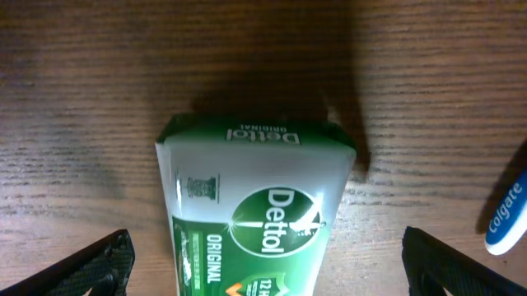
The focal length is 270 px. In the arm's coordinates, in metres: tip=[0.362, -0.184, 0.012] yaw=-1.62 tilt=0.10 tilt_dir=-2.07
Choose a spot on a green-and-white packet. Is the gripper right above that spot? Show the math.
Green-and-white packet: pixel (255, 173)
Spot straight below the gripper: (260, 245)
Offset right in the picture ≈ -0.002 m
Offset up in the picture ≈ 0.034 m
Picture right, in the arm's axes = (cos(yaw), sin(yaw)) = (cos(-1.62), sin(-1.62)) = (-0.049, -0.999)
Picture up, in the arm's axes = (-sin(yaw), cos(yaw)) = (0.999, -0.049)
Move = offset right × picture right + offset up × picture up = -0.002 × (-0.049, -0.999) + 0.034 × (0.999, -0.049) = (0.034, 0.000) m
New position = tip + move = (0.362, -0.184) + (0.034, 0.000) = (0.396, -0.184) m
Length of the move = √(0.034² + 0.000²) = 0.034 m
Lined up (within 0.02 m)? 0.034 ≥ 0.02, so no
